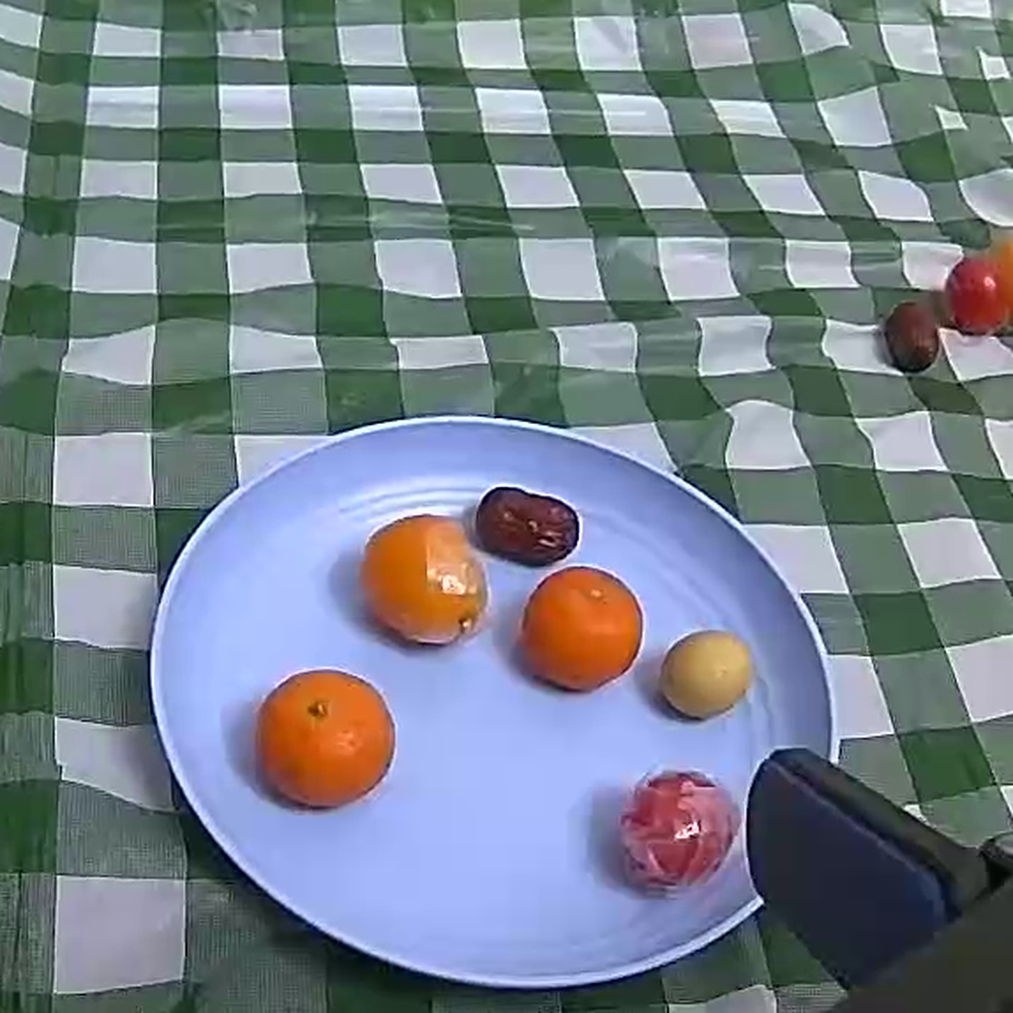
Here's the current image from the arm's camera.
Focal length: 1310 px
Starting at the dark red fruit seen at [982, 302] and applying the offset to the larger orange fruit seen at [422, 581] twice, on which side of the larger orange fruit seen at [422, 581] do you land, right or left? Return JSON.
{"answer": "left"}

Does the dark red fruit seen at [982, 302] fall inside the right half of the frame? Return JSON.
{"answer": "yes"}

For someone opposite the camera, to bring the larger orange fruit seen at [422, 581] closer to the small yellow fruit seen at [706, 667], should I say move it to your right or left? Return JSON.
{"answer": "left"}

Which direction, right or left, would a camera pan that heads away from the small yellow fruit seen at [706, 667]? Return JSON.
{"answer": "left"}

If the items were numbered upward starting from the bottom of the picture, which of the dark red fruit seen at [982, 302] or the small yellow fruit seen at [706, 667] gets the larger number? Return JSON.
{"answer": "the dark red fruit"}

